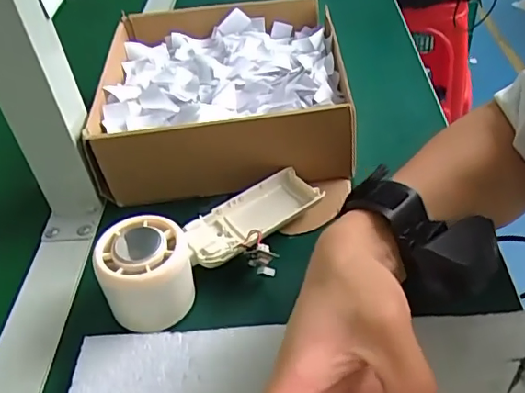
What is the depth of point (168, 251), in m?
0.335
